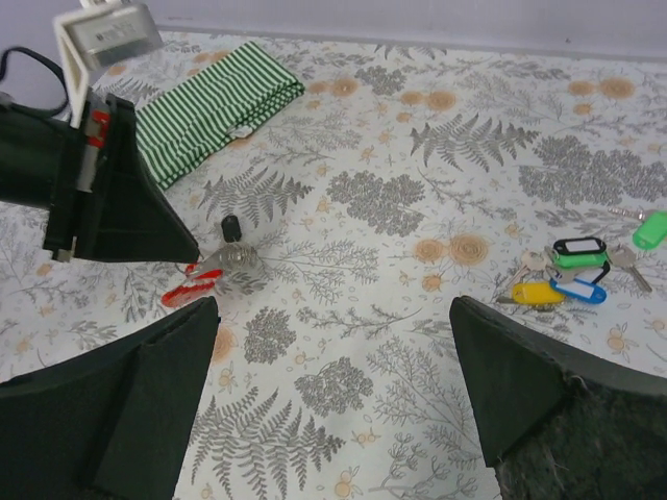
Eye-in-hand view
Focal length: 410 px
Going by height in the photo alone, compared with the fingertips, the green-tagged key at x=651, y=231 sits higher.
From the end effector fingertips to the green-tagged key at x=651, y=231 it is 41 centimetres.
